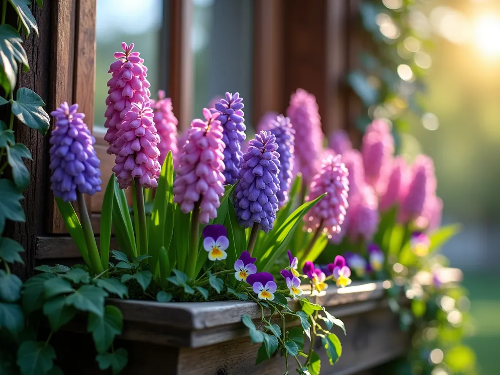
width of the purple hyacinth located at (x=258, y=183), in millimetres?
52 mm
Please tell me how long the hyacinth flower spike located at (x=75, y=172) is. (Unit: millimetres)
210 mm
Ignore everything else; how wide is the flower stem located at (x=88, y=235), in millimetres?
11 mm
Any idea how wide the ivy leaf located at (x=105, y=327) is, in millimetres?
56 mm
